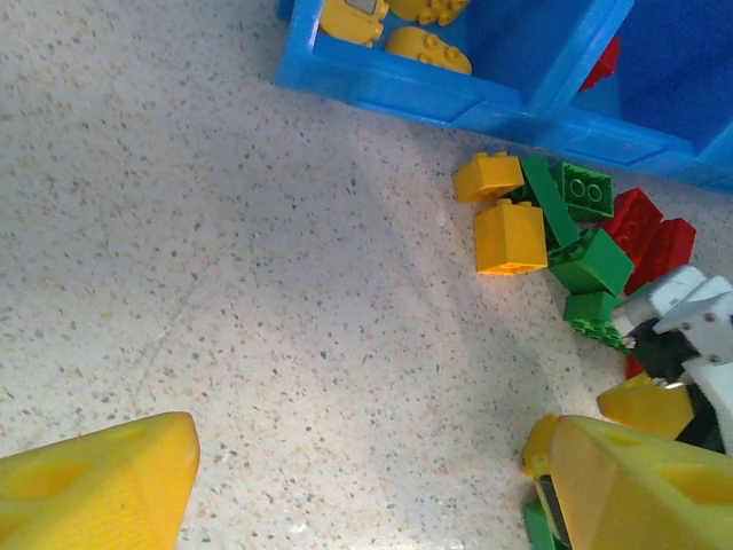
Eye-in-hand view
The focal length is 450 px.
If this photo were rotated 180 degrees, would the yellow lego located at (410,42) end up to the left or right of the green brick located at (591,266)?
right
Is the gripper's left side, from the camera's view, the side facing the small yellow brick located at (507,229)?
no
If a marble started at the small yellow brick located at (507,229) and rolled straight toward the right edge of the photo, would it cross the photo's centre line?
no
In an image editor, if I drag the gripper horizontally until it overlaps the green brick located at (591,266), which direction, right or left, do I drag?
right
